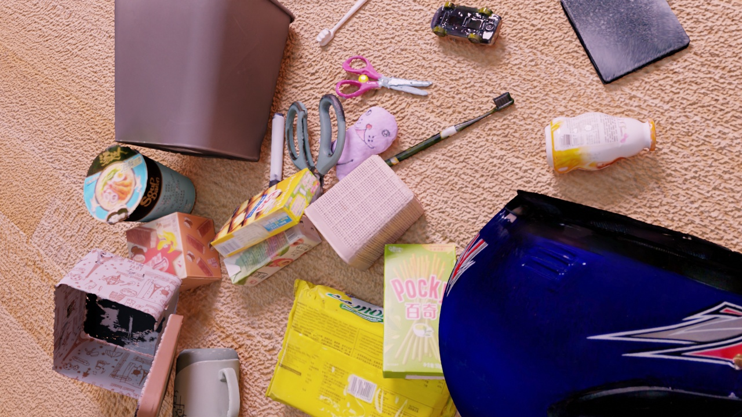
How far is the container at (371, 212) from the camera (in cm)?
64.7
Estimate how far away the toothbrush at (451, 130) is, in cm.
66.7
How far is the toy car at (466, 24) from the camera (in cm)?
66.7
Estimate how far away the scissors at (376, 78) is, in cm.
71.1
